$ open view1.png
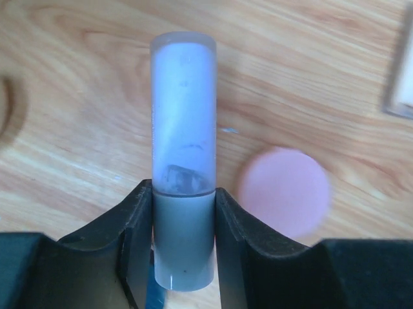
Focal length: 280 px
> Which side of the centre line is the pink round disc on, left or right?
Right
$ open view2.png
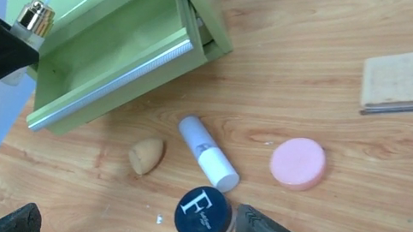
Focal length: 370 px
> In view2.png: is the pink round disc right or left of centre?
Right
